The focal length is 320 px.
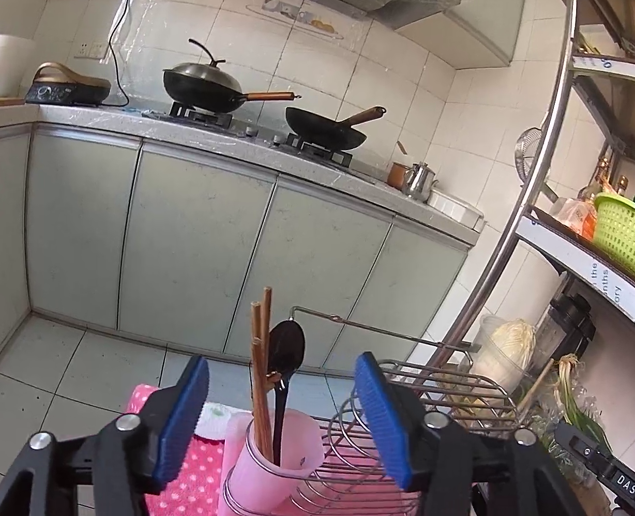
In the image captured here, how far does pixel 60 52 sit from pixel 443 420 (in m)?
1.75

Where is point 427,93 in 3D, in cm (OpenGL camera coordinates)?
(57.7, 84.1, -140.0)

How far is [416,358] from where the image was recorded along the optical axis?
4.207ft

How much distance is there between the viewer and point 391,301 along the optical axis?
1.15 metres

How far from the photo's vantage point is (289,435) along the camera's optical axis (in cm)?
22.1

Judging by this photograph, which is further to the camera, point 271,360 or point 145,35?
point 145,35

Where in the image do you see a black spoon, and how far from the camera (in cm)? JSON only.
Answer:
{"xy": [285, 358], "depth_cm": 21.5}

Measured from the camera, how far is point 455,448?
0.06 m

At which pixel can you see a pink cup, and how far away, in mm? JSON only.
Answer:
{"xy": [265, 467], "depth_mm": 187}

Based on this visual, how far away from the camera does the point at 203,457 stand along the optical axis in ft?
1.00

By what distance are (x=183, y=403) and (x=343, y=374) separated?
4.254 feet

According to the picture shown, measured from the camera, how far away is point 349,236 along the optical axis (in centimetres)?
99.6

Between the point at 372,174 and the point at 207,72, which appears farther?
the point at 372,174

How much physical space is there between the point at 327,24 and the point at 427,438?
1561mm

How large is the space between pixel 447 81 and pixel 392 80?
0.33 metres

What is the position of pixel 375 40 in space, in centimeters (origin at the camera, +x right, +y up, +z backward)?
(30.0, 103.3, -123.6)

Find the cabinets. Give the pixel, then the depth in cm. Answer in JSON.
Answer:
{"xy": [194, 234], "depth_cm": 87.4}

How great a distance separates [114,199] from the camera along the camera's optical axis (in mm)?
761

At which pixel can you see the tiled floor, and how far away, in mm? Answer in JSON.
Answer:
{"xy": [44, 373], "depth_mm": 671}

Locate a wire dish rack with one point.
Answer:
(369, 452)

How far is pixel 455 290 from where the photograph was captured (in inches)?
46.14

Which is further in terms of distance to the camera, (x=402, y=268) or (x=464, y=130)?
(x=464, y=130)
